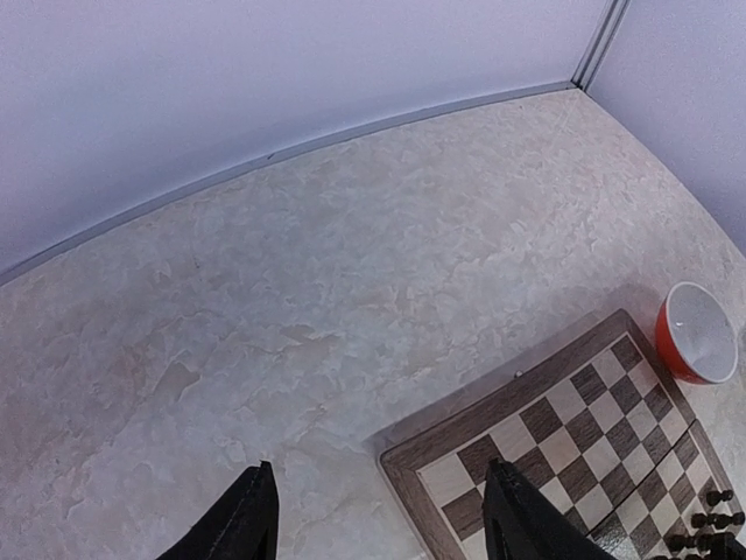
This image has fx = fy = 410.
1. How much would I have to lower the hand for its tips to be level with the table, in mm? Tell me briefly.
To bring its tips level with the table, the hand must descend 216mm.
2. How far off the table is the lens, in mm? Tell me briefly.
The camera is 322mm above the table.
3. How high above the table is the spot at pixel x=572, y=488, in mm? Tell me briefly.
Measured up from the table, the spot at pixel x=572, y=488 is at 26mm.
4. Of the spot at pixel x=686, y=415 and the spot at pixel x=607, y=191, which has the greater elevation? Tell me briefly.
The one that's higher is the spot at pixel x=686, y=415.
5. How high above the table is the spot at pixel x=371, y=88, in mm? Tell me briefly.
Measured up from the table, the spot at pixel x=371, y=88 is at 34mm.
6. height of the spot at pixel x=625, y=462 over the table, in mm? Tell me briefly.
Measured up from the table, the spot at pixel x=625, y=462 is at 26mm.
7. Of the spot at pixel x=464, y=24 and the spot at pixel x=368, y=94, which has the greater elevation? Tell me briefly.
The one that's higher is the spot at pixel x=464, y=24.
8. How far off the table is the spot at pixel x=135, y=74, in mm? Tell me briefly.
The spot at pixel x=135, y=74 is 137mm above the table.
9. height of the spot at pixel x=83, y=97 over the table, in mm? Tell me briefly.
Measured up from the table, the spot at pixel x=83, y=97 is at 134mm.
